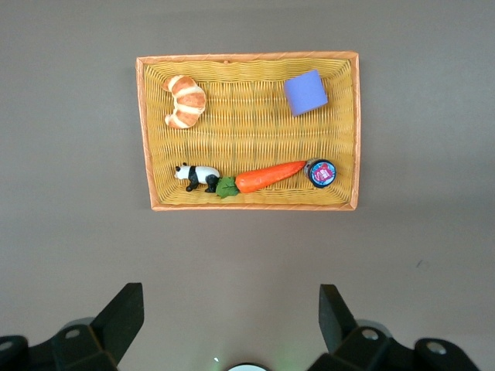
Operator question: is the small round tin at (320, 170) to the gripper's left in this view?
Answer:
No.
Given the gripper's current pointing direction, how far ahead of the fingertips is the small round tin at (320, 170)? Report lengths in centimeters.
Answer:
36.9 cm.
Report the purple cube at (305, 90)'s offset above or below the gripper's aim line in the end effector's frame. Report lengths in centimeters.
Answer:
Up 20.1 cm.
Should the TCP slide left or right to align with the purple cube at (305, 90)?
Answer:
Right.
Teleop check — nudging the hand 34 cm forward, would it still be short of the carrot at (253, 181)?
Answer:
Yes.
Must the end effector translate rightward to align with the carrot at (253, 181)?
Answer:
Yes.
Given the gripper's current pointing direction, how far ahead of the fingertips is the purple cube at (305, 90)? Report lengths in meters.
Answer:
0.377 m.
